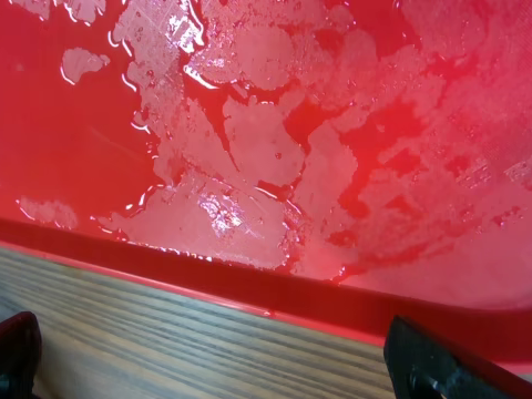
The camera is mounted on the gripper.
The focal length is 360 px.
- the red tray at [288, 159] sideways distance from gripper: Right 30 mm
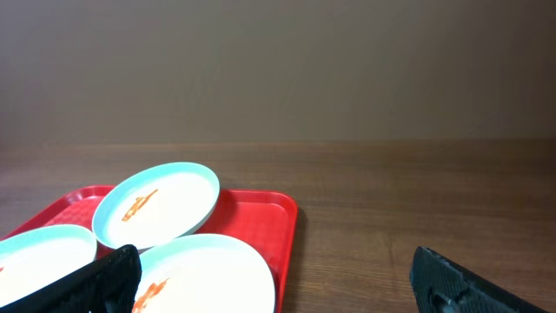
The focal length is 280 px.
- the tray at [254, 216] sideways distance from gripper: Left 33 mm
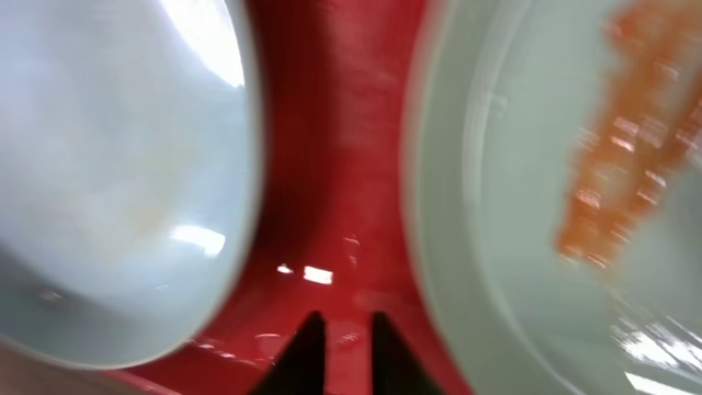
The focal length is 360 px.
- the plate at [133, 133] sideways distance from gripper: Left 68 mm
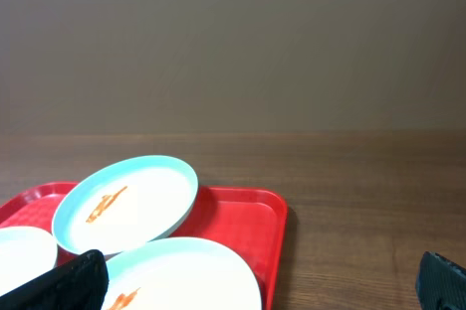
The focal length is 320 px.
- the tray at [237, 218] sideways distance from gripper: Left 33 mm
